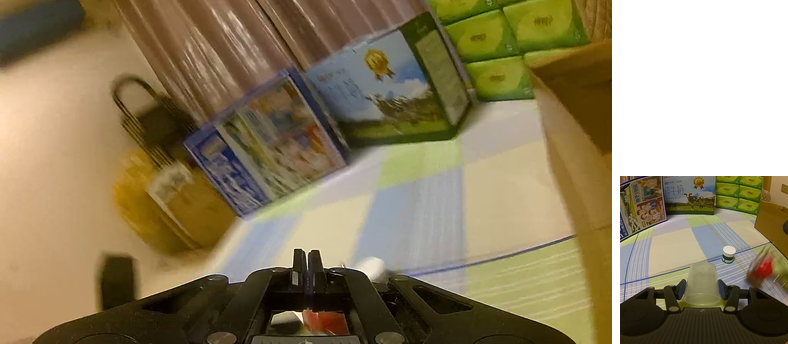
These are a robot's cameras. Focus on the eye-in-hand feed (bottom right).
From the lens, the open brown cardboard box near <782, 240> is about 9.5 in away.
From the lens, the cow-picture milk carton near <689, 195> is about 14.1 in away.
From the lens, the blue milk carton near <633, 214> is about 10.4 in away.
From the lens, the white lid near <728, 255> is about 8.4 in away.
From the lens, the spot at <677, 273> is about 8.1 in away.
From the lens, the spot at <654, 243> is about 10.8 in away.
